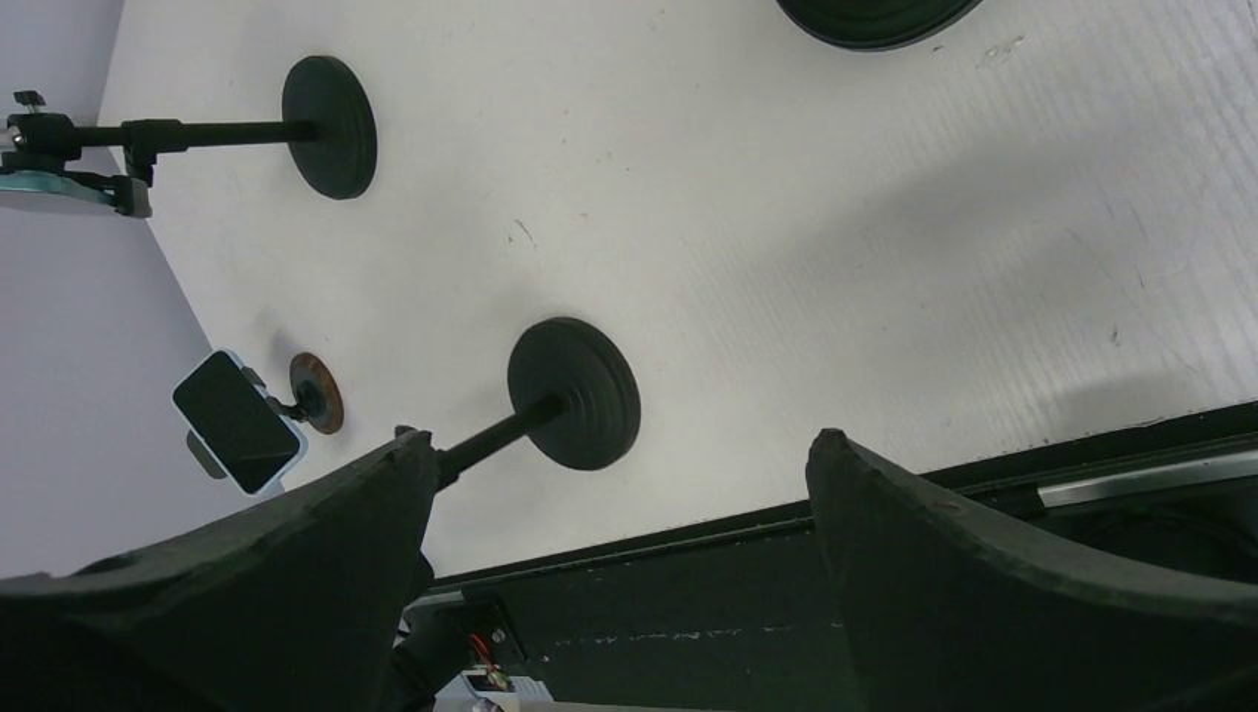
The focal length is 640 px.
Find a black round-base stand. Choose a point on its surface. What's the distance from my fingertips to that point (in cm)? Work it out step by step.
Where the fingertips would meet: pixel (623, 438), depth ≈ 14.9 cm
Black round-base stand: pixel (325, 97), depth ≈ 50.6 cm
Ahead = object depth − fingertip depth = 50.6 − 14.9 = 35.7 cm
Right of the fingertips ≈ -24.0 cm
Down from the fingertips ≈ -22.8 cm
Distance = √(ahead² + right² + down²) = √(35.7² + (-24.0)² + (-22.8)²) = 48.7 cm
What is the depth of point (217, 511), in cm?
82.6
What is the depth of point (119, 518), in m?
0.762
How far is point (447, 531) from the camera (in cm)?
63.7
